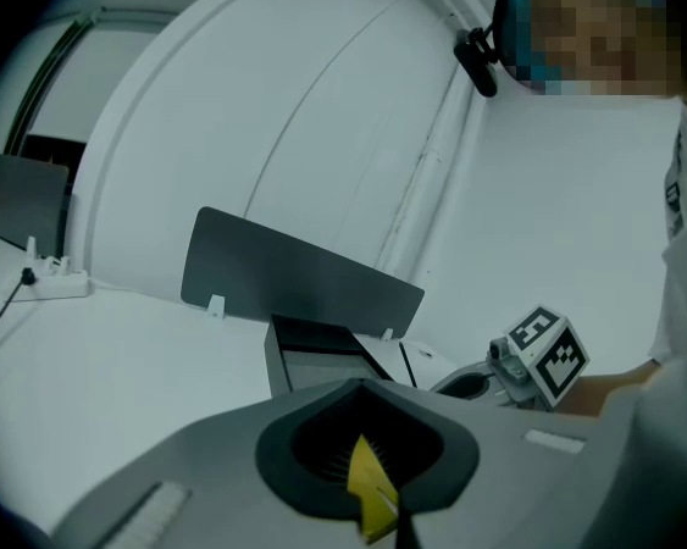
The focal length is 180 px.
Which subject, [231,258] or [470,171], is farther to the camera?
[470,171]

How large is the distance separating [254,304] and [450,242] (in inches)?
37.61

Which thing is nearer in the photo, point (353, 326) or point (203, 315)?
point (203, 315)

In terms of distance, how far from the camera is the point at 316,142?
1.729 feet

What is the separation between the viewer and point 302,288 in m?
0.504

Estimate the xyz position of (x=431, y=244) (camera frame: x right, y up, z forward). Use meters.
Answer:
(0.396, 0.141, 0.778)

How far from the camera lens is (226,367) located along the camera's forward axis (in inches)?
10.97

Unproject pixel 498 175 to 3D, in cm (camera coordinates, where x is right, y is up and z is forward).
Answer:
(86.2, 58.8, 77.9)

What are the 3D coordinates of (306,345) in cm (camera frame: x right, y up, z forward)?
(-7.1, -13.4, 33.1)

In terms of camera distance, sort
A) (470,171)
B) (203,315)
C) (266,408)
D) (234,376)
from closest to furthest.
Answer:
(266,408) → (234,376) → (203,315) → (470,171)

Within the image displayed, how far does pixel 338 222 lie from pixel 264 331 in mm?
421

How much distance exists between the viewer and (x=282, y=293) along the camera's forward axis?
0.484m

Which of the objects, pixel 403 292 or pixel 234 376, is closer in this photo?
pixel 234 376

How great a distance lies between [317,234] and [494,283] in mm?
801

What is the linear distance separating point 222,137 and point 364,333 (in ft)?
2.545

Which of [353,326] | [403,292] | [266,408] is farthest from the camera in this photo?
[403,292]

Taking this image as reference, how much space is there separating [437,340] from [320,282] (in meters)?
0.693

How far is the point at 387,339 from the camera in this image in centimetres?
70.8

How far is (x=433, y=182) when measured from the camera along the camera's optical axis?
2.531 ft

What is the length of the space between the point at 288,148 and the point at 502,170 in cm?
111.8

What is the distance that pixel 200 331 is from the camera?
339 mm

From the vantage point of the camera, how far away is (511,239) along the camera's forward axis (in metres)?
0.670

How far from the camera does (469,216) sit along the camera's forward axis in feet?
2.832
